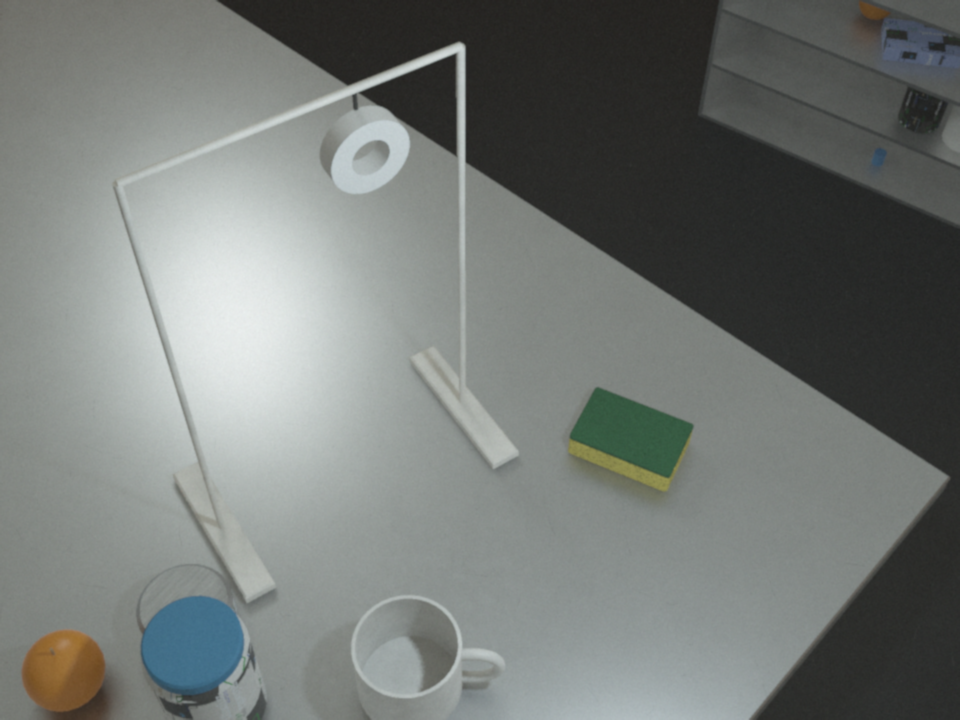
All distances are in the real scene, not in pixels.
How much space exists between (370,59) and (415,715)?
76.23 inches

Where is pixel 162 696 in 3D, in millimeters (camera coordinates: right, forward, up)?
(-247, 961, -262)

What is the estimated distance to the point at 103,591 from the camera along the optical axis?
113.8 cm

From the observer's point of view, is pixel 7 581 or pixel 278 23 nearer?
pixel 7 581

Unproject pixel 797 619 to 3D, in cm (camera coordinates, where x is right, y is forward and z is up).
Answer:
(29.0, 112.6, -23.7)

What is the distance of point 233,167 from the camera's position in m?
1.488

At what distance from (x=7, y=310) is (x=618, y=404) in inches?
26.39

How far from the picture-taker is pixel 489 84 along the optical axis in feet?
8.703

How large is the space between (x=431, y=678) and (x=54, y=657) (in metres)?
0.319

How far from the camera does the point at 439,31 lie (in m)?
2.764

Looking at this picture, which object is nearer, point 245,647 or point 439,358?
point 245,647

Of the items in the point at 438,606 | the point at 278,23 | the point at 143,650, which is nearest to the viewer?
the point at 143,650

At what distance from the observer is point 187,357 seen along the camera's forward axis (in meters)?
1.308

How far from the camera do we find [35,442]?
1.239 m

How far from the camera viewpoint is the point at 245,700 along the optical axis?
1004 mm

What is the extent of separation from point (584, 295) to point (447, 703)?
0.506m

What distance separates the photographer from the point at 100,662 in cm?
105.3

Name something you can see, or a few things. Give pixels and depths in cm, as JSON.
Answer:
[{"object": "sponge", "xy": [630, 438], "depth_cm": 121.1}]
